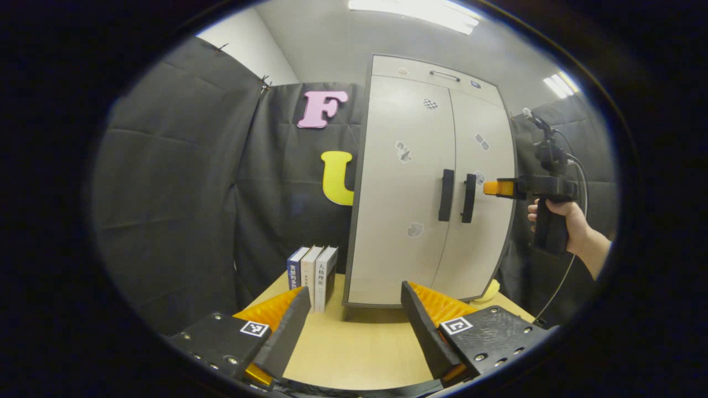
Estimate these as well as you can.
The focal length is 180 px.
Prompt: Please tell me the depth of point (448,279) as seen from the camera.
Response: Roughly 43.4 centimetres.

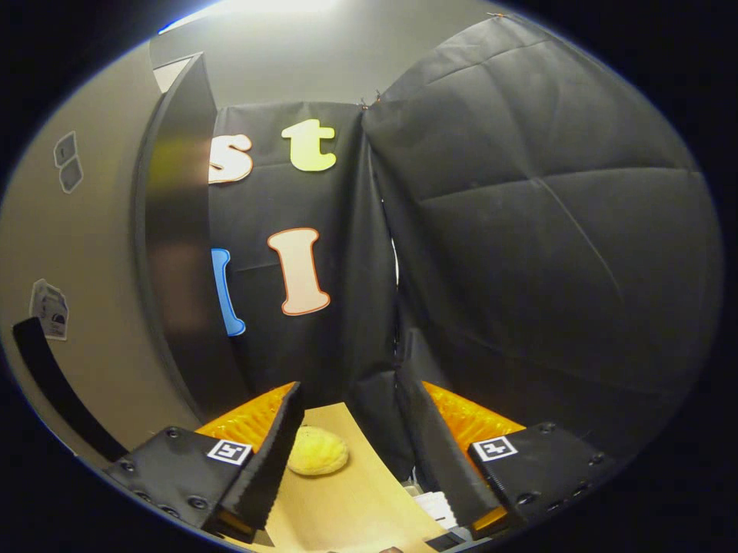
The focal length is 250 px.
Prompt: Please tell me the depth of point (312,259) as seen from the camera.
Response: Roughly 80.1 centimetres.

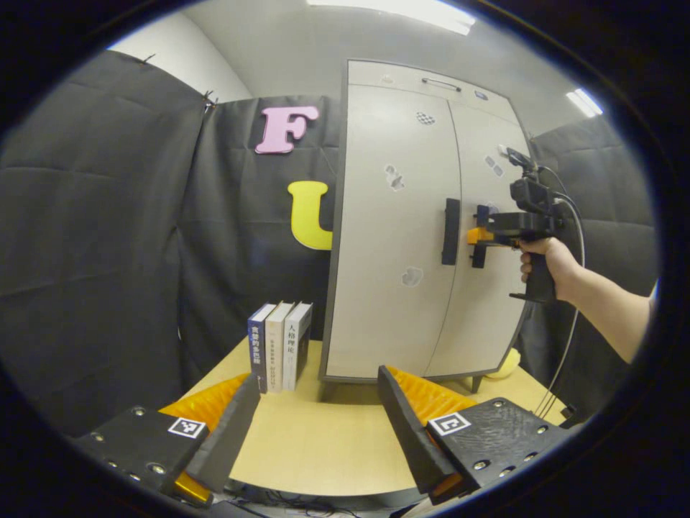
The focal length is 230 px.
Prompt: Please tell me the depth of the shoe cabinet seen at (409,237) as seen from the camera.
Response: Roughly 43.6 centimetres.

